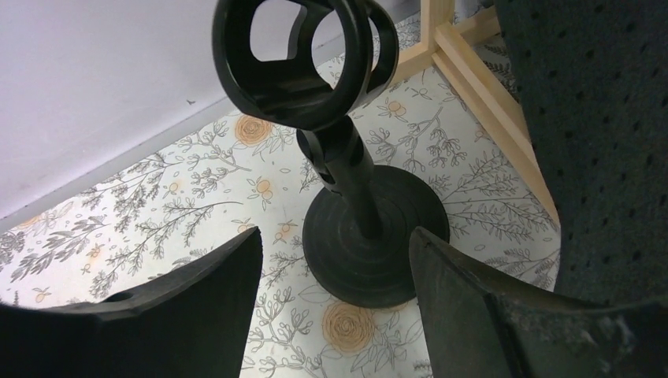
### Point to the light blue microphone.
I don't see the light blue microphone anywhere in the frame.

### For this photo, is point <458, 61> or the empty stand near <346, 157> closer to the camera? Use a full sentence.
In the depth comparison of point <458, 61> and the empty stand near <346, 157>, the closer one is the empty stand near <346, 157>.

